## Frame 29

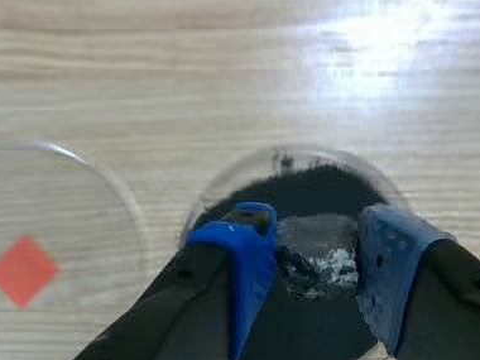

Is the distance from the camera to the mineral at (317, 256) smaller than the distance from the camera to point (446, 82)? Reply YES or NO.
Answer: YES.
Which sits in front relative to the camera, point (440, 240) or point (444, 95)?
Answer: Point (440, 240).
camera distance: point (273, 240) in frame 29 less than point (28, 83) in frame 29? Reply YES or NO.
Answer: YES.
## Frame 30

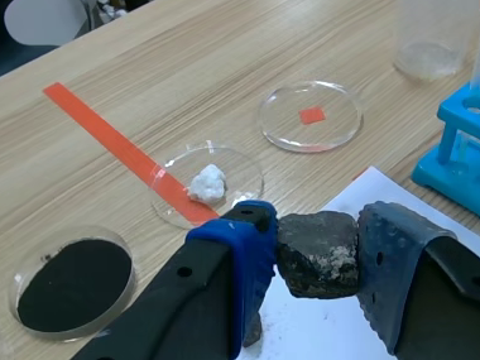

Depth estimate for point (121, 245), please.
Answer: 0.374 meters.
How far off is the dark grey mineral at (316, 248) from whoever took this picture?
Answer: 0.134 meters.
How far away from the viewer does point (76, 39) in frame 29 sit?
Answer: 0.196 meters.
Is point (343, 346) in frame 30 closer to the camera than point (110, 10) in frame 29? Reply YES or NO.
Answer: NO.
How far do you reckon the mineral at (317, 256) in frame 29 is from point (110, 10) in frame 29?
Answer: 0.126 meters.
